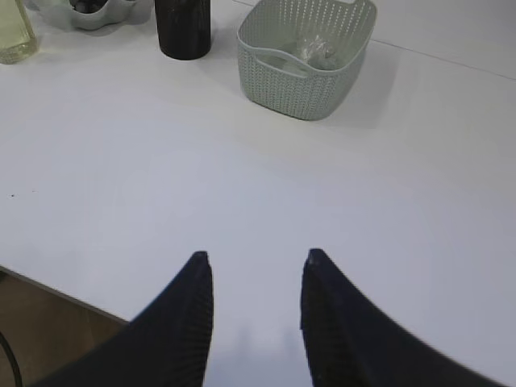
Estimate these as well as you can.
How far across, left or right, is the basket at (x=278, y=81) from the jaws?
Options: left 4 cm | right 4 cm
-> right 4 cm
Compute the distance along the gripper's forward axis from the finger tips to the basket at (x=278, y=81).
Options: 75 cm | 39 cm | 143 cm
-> 39 cm
